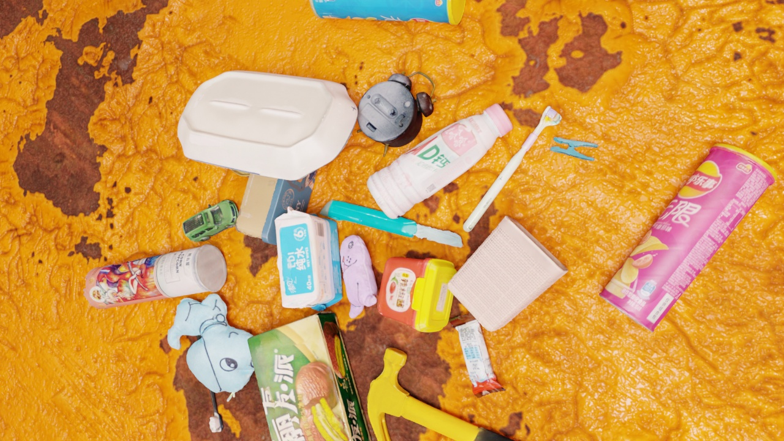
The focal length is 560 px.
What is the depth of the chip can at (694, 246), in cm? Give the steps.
Opposite edges: (751, 153), (625, 314)
Actual span across the view ≈ 22.6 cm
Span in pixels = sqrt((751 - 625)^2 + (314 - 153)^2) = 204 px
Depth = focal length * actual span / span in pixels = 560 * 22.6 / 204 = 62.0 cm
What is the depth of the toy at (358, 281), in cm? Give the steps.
Opposite edges: (349, 235), (363, 309)
Actual span across the view ≈ 10.2 cm
Span in pixels = sqrt((363 - 349)^2 + (309 - 235)^2) = 75 px
Depth = focal length * actual span / span in pixels = 560 * 10.2 / 75 = 76.2 cm
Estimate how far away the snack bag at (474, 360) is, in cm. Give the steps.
Opposite edges: (460, 315), (489, 393)
Actual span across the view ≈ 10.4 cm
Span in pixels = sqrt((489 - 460)^2 + (393 - 315)^2) = 83 px
Depth = focal length * actual span / span in pixels = 560 * 10.4 / 83 = 70.2 cm
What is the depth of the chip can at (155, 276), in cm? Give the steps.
Opposite edges: (85, 287), (226, 265)
Actual span across the view ≈ 21.9 cm
Span in pixels = sqrt((226 - 85)^2 + (287 - 265)^2) = 143 px
Depth = focal length * actual span / span in pixels = 560 * 21.9 / 143 = 85.8 cm
